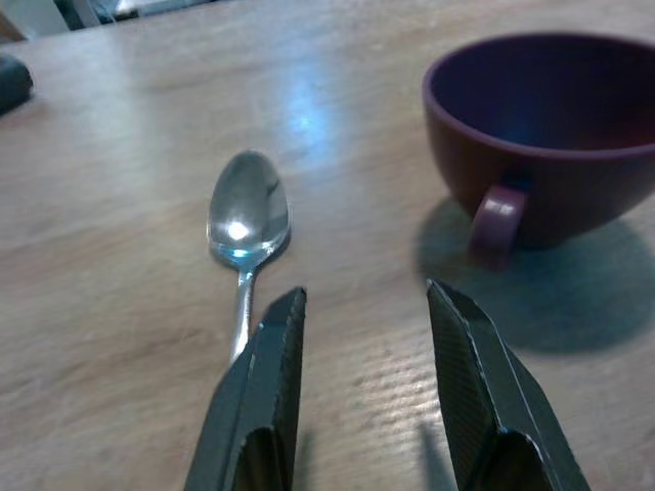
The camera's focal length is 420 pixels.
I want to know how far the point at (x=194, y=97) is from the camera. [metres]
0.332 metres or so.
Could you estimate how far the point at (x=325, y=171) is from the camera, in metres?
Estimated at 0.238 metres.
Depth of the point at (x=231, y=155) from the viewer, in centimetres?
It's about 26.2 centimetres away.
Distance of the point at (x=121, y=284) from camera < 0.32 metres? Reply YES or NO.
YES
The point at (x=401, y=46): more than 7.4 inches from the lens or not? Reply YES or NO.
YES
